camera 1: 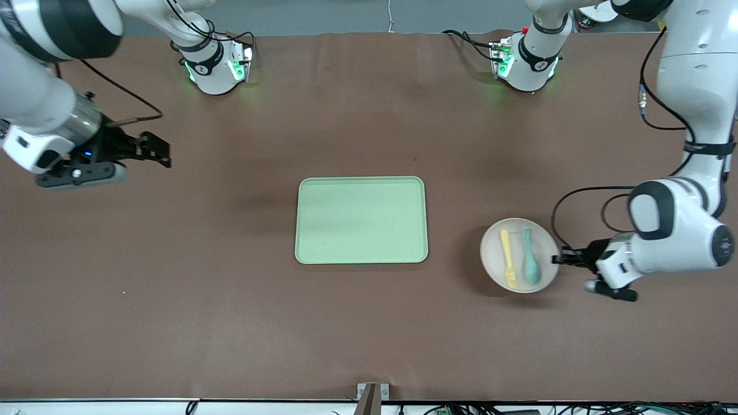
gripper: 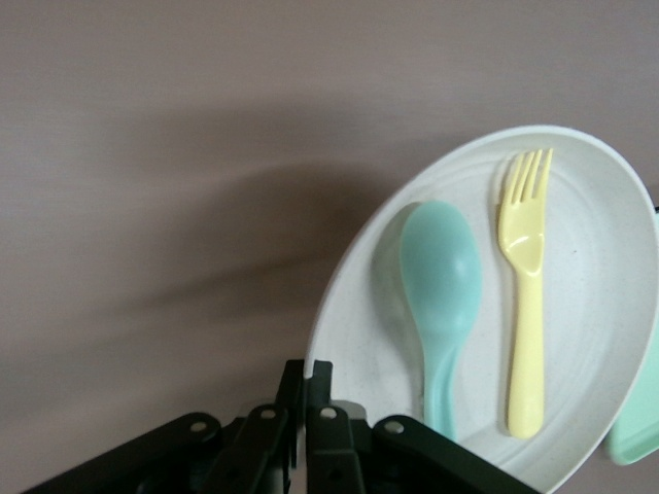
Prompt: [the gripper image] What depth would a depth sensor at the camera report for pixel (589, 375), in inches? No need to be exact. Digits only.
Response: 9

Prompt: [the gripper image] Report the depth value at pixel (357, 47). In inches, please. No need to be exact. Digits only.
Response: 9

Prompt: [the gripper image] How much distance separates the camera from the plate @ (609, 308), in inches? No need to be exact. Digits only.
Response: 8

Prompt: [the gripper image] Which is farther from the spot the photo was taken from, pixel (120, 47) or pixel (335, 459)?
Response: pixel (120, 47)

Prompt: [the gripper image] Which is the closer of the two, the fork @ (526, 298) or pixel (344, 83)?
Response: fork @ (526, 298)

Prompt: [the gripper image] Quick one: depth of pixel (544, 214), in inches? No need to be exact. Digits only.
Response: 7

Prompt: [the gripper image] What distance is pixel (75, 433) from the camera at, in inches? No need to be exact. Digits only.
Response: 8

